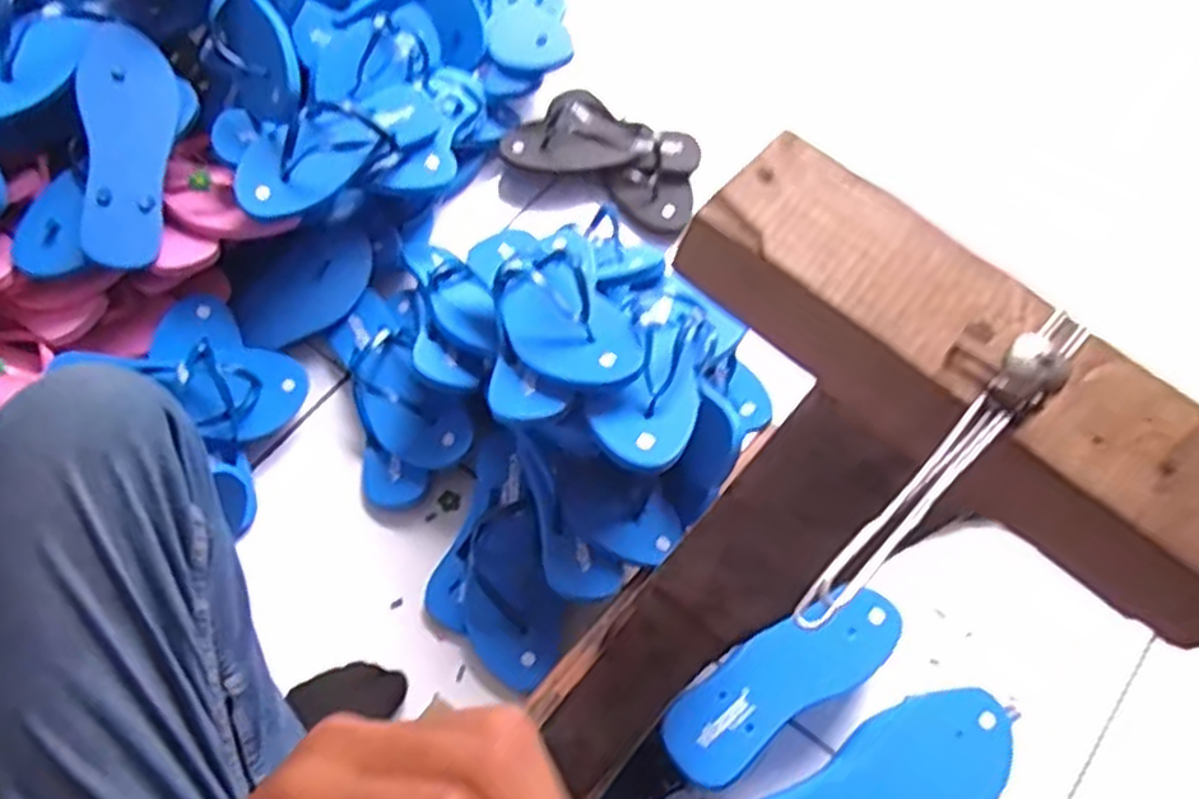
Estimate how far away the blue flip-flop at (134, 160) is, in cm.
80.9
